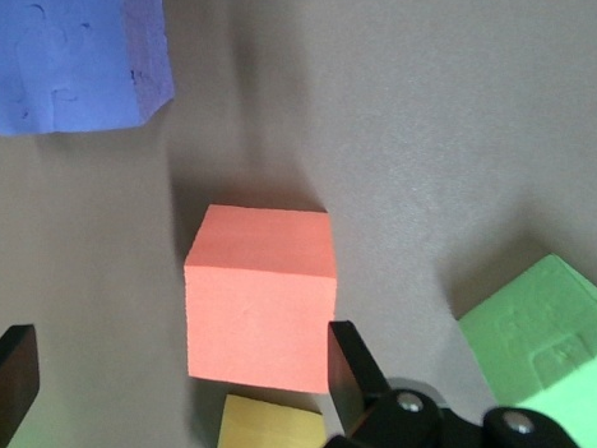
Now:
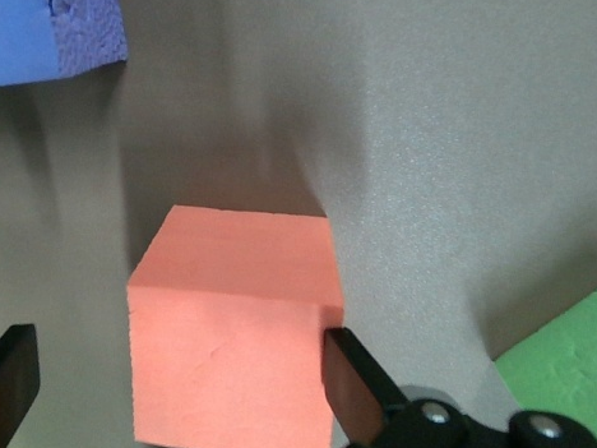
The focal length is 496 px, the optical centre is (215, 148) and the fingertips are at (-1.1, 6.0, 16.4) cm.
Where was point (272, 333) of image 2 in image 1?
[287, 297]
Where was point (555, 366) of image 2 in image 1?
[499, 322]
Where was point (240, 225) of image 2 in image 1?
[261, 219]
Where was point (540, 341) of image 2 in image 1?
[490, 304]
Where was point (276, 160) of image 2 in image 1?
[287, 170]
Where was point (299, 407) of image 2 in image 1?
[306, 349]
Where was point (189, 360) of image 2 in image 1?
[228, 317]
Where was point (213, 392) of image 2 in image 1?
[246, 339]
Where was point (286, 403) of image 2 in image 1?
[296, 347]
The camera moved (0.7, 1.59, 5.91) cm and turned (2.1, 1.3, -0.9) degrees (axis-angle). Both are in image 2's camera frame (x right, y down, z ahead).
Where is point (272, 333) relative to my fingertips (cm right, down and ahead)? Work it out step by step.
In image 1: (287, 297)
Lens distortion: small
Without the rotation = (287, 297) rotated by (-2.1, -1.3, 0.9) degrees = (274, 318)
Parallax in y = 318 - 333 = -15 px
Pixels from centre = 318 - 148 = 170 px
Depth = (focal length × move down - pixels from centre × move ahead) / parallax = (496 × 1.59 - 170 × 5.91) / (-15) = (788.64 - 1004.7) / (-15) = -216.06 / (-15) = 14.4 cm
Right of the camera = (x - centre x) × depth / focal length = (272 - 215) × 14.4 / 496 = 1.7 cm
Down from the camera = (y - centre y) × depth / focal length = (333 - 148) × 14.4 / 496 = 5.4 cm
Offset = (right, down, depth) - fingertips = (1.7, 5.4, 14.4) - (-1.1, 6.0, 16.4) = (2.8, -0.6, -2.0) cm
Is that point where the fingertips would close? maybe
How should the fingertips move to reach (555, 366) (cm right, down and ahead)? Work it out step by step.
In image 1: (499, 322)
Lens distortion: small
Without the rotation = (499, 322) rotated by (-2.1, -1.3, 0.9) degrees = (485, 345)
Parallax in x = 485 - 555 = -70 px
Pixels from centre = 485 - 215 = 270 px
Depth = (focal length × move right - pixels from centre × move ahead) / parallax = (496 × 0.7 - 270 × 5.91) / (-70) = (347.2 - 1595.7) / (-70) = -1248.5 / (-70) = 17.8 cm
Right of the camera ≈ 12.3 cm
Down from the camera ≈ 8.0 cm
Offset = (right, down, depth) - fingertips = (12.3, 8.0, 17.8) - (-1.1, 6.0, 16.4) = (13.4, 2.0, 1.4) cm
Is that point where the fingertips would close? no
